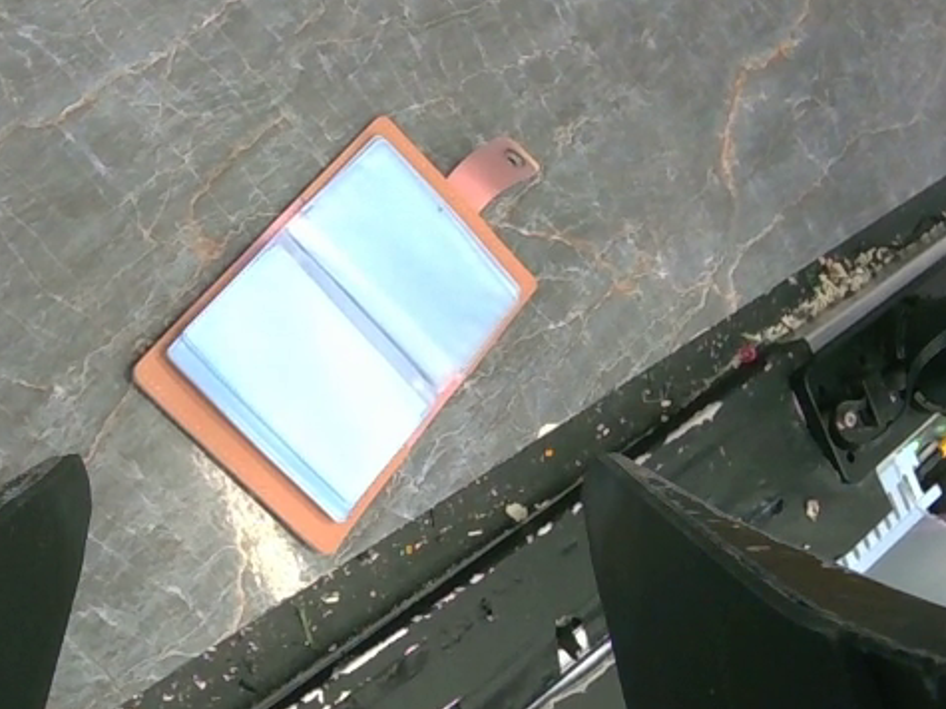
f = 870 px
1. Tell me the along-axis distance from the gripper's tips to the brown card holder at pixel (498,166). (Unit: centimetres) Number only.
22.1
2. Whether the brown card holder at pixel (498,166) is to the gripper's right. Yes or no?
yes
